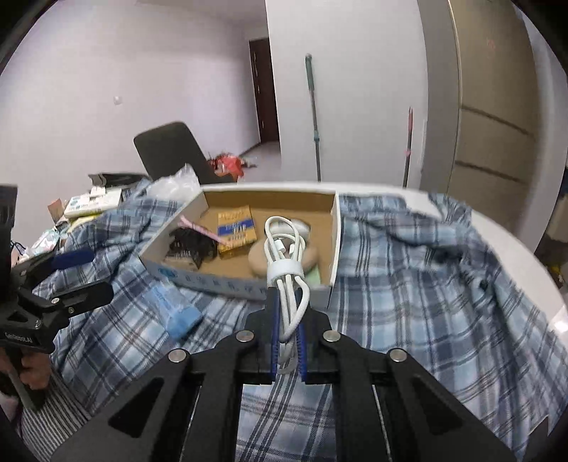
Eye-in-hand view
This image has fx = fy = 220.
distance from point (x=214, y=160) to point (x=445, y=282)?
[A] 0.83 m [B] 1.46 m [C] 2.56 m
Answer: [C]
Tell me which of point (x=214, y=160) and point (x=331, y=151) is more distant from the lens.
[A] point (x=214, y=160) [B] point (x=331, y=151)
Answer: [A]
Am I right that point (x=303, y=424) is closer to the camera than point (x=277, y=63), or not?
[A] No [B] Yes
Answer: [B]
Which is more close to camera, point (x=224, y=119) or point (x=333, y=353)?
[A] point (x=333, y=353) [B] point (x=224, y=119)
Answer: [A]
